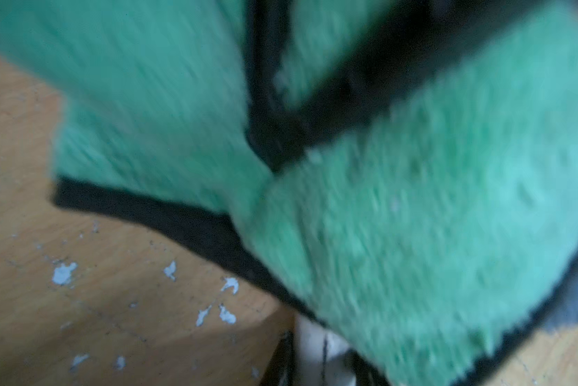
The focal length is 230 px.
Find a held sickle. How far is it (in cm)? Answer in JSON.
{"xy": [318, 346], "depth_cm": 7.6}
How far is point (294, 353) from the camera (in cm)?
8.0
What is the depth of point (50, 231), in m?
0.10
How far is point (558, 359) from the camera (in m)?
0.11
